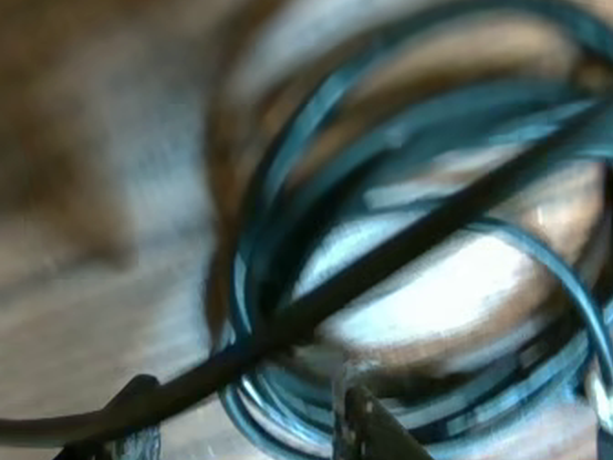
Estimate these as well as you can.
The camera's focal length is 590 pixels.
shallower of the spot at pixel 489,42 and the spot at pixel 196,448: the spot at pixel 489,42
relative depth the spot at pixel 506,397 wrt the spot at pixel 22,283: 0.04 meters
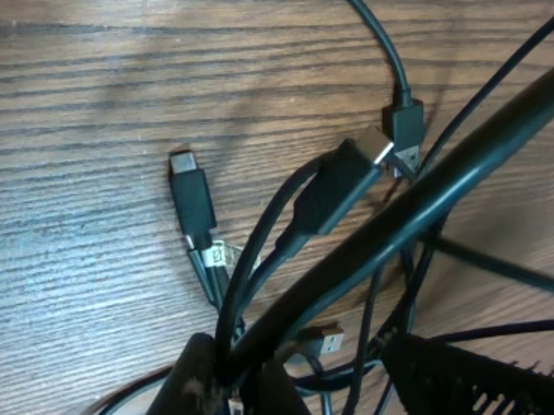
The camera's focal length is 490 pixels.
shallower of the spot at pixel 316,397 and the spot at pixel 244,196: the spot at pixel 244,196
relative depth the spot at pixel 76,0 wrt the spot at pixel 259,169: -0.05 meters
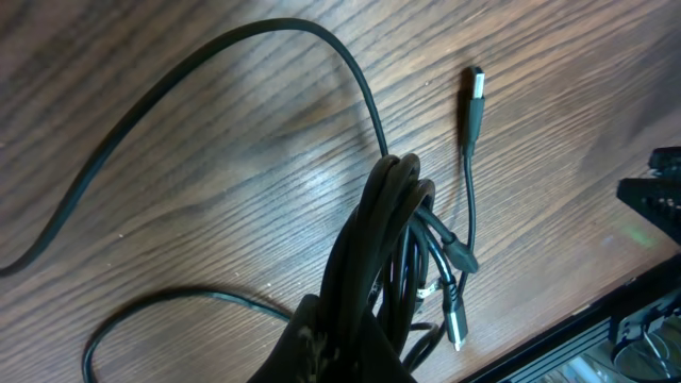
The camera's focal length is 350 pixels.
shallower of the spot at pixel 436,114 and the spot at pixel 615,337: the spot at pixel 436,114
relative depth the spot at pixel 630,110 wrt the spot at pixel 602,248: -0.09 meters
